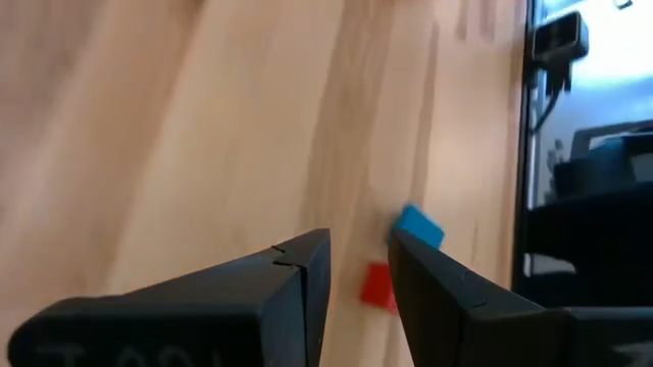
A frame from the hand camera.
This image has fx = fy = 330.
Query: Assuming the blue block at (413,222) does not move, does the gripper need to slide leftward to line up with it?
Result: no
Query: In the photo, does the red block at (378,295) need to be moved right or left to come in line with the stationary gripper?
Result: left
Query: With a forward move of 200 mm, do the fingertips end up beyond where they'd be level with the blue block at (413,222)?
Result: yes
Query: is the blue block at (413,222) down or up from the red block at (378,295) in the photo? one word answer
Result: up
